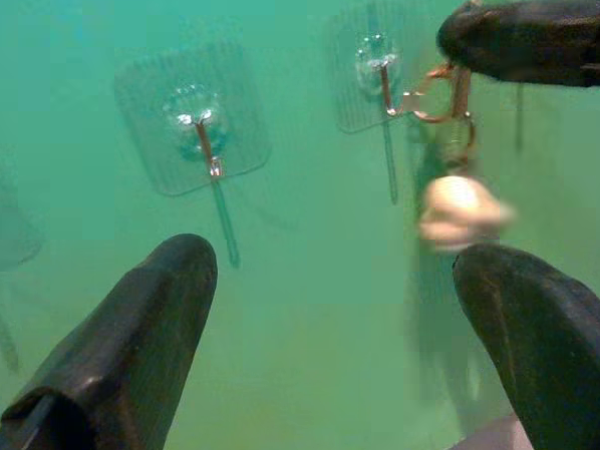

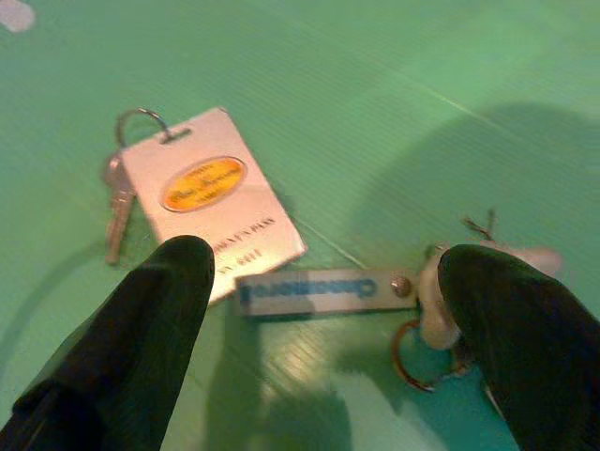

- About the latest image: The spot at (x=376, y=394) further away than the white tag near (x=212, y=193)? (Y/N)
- N.
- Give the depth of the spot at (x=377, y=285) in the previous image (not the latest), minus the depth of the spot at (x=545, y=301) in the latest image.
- 17.1 cm.
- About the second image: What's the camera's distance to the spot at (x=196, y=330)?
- Approx. 8.8 cm.
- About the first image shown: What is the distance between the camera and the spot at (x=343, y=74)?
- Approx. 18.7 cm.
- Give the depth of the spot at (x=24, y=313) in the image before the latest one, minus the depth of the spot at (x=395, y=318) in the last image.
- 2.2 cm.
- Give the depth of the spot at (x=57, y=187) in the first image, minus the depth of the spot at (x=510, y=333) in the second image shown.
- 8.1 cm.
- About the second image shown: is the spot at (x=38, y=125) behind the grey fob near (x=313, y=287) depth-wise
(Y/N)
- Y.
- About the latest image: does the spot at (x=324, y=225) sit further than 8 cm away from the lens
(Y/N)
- Y.
